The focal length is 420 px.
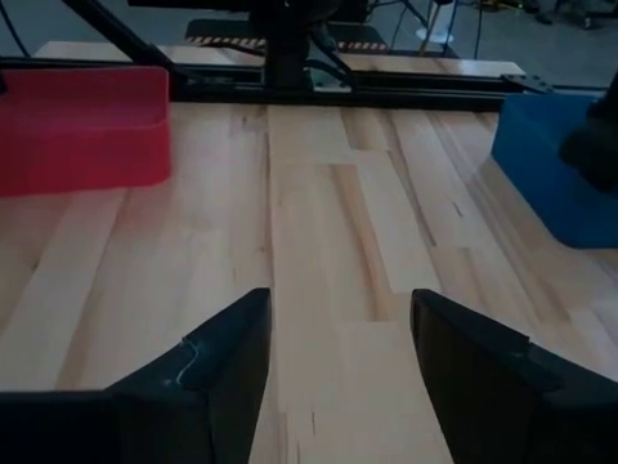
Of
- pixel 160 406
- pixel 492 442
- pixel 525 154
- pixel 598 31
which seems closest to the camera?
pixel 160 406

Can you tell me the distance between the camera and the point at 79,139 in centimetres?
34.5

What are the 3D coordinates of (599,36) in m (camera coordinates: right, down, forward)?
(2.413, -1.624, 3.499)

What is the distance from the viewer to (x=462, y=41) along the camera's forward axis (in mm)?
3139

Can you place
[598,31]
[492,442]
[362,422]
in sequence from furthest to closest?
[598,31], [362,422], [492,442]

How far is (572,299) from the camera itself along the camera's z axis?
340mm

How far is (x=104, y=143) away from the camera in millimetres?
354

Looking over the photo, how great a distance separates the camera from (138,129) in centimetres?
35.6

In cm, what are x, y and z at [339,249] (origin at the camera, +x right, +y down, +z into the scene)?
(2.6, 1.5, 35.9)

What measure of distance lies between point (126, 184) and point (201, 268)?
13.0cm

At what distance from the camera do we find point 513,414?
0.208ft

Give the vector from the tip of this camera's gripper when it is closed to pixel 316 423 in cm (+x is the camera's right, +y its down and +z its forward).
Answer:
(-0.4, 9.6, 14.1)

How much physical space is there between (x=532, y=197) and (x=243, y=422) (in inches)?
16.63

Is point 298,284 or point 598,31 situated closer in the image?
point 298,284

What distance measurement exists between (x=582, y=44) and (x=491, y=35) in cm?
72.3

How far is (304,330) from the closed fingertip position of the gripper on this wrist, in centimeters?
19.5

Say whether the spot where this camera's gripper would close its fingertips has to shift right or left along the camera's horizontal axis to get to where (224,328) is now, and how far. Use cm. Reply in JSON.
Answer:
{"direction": "left", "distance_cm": 2.4}

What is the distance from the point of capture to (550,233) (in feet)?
1.304

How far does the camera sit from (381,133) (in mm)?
507

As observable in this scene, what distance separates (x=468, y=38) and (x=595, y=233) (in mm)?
3349

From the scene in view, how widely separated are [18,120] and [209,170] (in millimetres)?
211

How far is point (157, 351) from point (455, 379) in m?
0.239

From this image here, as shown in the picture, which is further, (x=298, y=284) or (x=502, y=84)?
(x=502, y=84)

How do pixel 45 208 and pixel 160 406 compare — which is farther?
pixel 45 208

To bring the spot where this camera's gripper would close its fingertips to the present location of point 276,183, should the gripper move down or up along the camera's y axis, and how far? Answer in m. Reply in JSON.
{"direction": "up", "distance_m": 0.067}

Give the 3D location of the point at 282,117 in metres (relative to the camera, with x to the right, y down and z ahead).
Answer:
(-0.033, -0.140, 0.513)

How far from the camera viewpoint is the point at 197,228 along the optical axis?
1.186 feet
